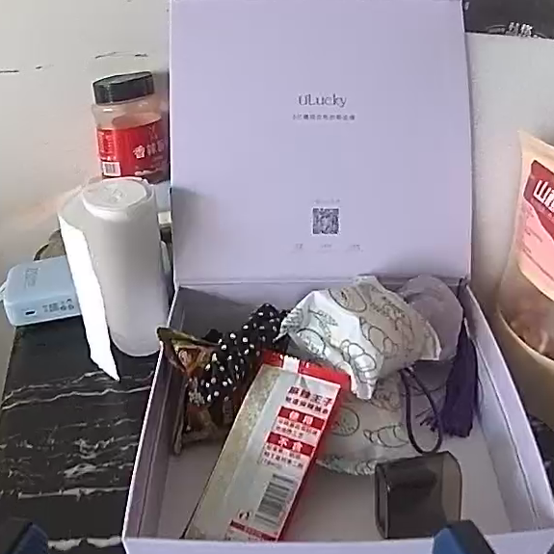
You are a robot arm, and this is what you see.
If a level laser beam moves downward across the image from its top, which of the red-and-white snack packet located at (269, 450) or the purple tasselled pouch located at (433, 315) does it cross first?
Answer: the purple tasselled pouch
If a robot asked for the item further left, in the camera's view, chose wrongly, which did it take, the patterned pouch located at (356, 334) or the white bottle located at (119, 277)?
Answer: the patterned pouch
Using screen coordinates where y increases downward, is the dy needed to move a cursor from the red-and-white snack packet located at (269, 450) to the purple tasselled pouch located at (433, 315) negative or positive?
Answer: negative
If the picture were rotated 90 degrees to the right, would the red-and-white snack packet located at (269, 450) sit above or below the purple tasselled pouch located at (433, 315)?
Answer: above
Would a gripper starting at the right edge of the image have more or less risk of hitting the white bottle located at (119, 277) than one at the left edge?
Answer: less
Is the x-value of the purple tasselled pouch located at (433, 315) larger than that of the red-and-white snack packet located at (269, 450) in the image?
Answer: yes
